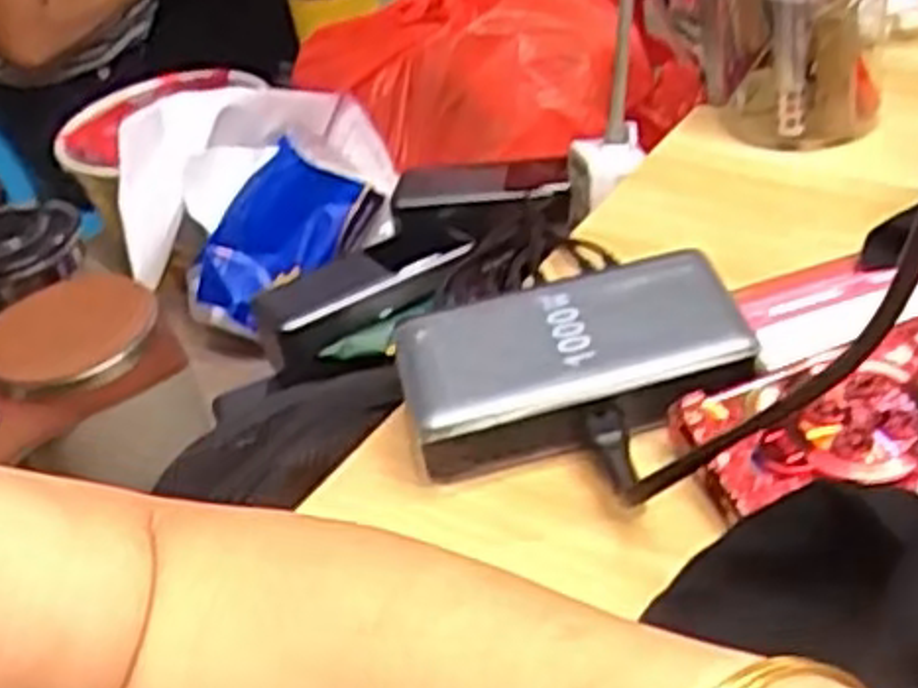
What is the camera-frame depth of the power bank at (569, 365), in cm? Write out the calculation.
Edge pixels: (405, 411), (746, 320)
True span across the line of sight ≈ 13.5 cm
Apparent span = √((746 - 405)² + (411 - 320)²) = 353 px
Focal length ≈ 1160 px
Distance = focal length × true span / apparent span = 1160 × 13.5 / 353 = 44.4 cm
